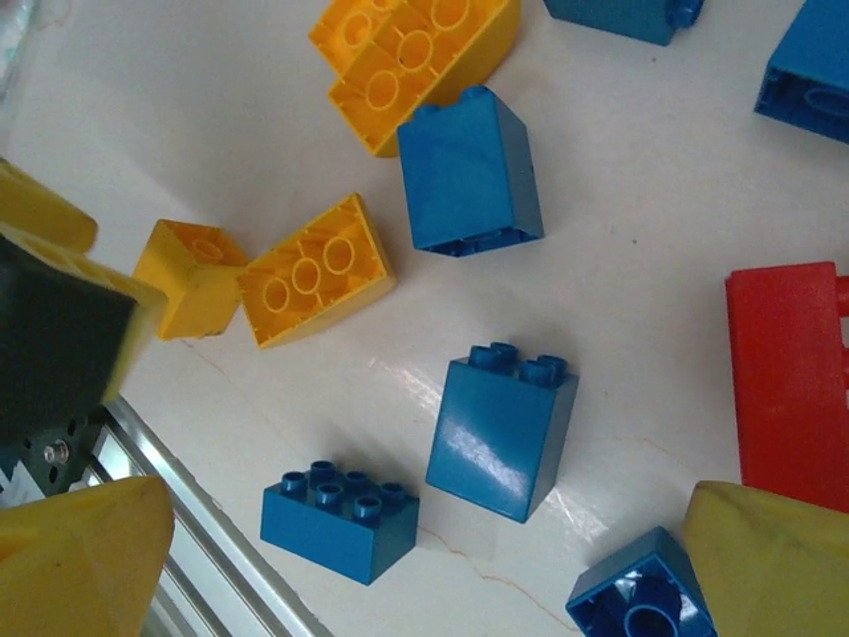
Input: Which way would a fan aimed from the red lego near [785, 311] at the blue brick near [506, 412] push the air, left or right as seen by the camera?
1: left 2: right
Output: 1
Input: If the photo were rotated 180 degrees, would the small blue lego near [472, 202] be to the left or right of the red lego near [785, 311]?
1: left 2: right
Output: 2
